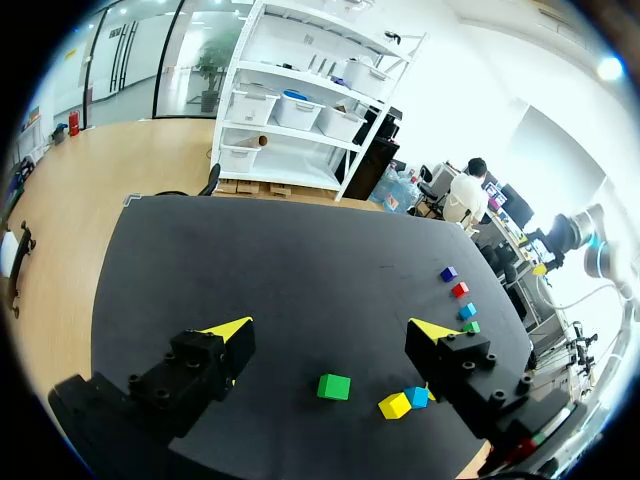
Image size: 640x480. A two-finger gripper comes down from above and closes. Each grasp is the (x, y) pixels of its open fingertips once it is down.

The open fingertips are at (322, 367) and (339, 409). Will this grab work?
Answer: Yes

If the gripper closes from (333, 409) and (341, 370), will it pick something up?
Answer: Yes

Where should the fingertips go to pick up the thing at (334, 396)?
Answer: [[309, 384], [349, 391]]

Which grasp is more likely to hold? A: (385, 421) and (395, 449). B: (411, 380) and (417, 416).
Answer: B

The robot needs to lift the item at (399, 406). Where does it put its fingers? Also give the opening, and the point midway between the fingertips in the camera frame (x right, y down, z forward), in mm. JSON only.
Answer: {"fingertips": [[397, 386], [404, 416]], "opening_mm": 54, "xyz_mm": [109, 238, 239]}

